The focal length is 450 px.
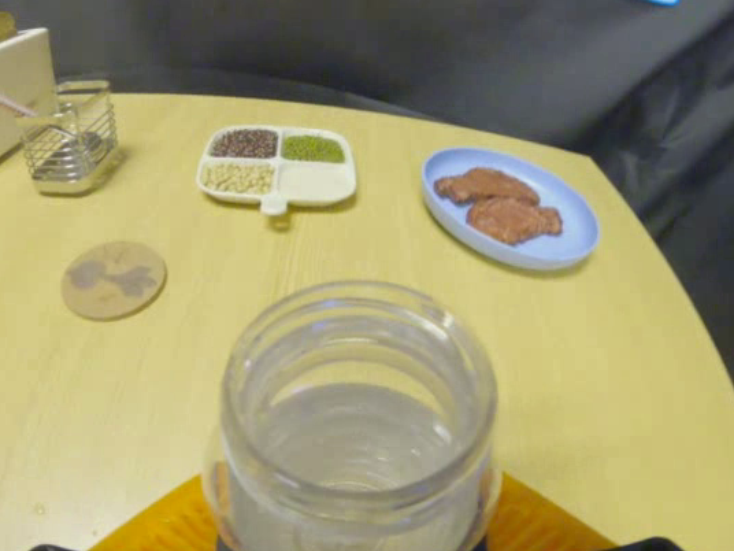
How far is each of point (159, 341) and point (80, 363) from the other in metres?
0.062

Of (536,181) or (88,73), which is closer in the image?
(536,181)

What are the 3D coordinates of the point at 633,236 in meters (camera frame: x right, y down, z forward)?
(0.328, -0.057, 0.484)

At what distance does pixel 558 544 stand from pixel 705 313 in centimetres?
87.1

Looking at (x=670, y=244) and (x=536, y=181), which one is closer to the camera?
(x=536, y=181)

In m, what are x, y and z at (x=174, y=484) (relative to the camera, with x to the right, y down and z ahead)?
(-0.109, 0.136, 0.213)

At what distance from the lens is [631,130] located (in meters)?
0.643

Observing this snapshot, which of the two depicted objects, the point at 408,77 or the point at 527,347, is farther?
the point at 408,77

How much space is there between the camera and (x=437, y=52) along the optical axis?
2.040ft

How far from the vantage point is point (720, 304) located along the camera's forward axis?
0.664 meters

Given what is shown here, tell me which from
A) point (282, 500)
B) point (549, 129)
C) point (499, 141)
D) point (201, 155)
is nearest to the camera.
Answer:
point (282, 500)

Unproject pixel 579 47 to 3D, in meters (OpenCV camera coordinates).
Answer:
(0.335, -0.411, 0.560)

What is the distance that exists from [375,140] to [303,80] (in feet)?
0.914

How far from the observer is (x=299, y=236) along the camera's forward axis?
0.379 metres

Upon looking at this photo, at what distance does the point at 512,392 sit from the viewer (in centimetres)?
29.8

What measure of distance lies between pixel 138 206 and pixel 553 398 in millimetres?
401

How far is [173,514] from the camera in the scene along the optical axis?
96 millimetres

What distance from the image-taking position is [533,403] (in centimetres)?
29.4

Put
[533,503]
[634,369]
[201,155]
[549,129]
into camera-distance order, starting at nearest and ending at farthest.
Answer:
[533,503] < [634,369] < [201,155] < [549,129]

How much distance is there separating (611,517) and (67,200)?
0.561 m

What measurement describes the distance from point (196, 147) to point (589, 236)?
1.445 ft

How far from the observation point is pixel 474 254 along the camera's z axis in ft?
1.309

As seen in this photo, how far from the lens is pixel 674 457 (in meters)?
0.267
